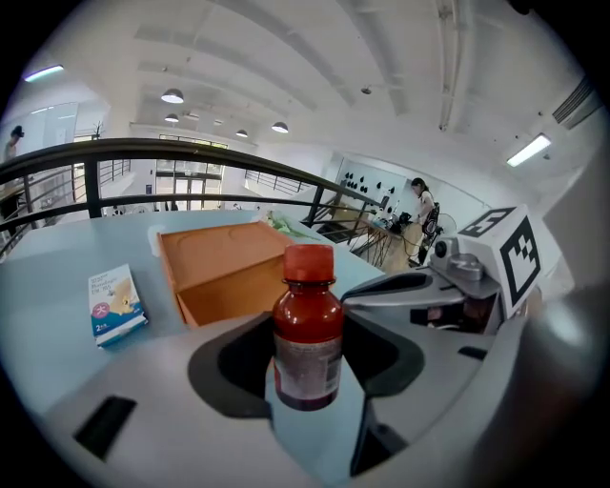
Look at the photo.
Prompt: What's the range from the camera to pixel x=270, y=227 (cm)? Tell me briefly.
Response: The range from the camera to pixel x=270, y=227 is 35.7 cm.

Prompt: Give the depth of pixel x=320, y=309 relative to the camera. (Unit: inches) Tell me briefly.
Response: Pixel x=320, y=309 sits 2.8 in from the camera.

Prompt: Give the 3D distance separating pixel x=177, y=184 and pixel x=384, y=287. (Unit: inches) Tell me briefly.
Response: The actual distance between pixel x=177, y=184 and pixel x=384, y=287 is close to 206.2 in.

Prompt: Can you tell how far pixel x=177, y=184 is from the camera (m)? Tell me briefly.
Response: Looking through the camera, pixel x=177, y=184 is about 3.221 m away.

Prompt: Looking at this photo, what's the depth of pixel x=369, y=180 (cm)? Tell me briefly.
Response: The range from the camera to pixel x=369, y=180 is 455.9 cm.

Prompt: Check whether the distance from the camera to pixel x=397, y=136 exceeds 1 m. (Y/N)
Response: Y.

